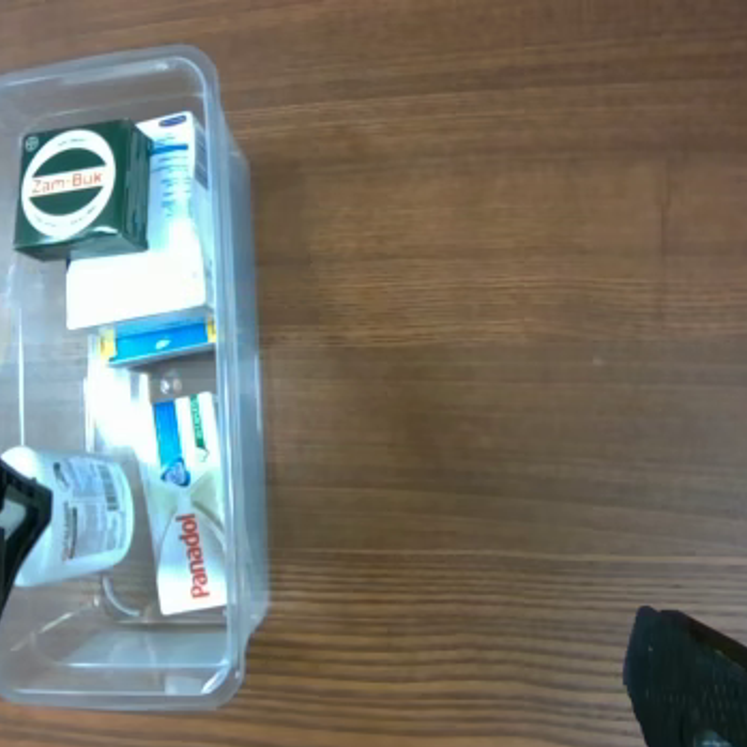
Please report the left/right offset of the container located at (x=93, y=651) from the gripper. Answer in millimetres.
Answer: left: 122 millimetres
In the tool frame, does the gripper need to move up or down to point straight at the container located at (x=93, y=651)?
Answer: down
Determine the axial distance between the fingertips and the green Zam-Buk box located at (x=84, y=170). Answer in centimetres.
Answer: 28.4 centimetres
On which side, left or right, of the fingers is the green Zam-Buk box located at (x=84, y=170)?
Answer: left
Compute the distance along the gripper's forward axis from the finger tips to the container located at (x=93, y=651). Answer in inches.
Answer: 8.3 inches
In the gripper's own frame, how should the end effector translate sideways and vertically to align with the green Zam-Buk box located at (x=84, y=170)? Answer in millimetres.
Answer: left: 115 millimetres; up: 25 millimetres
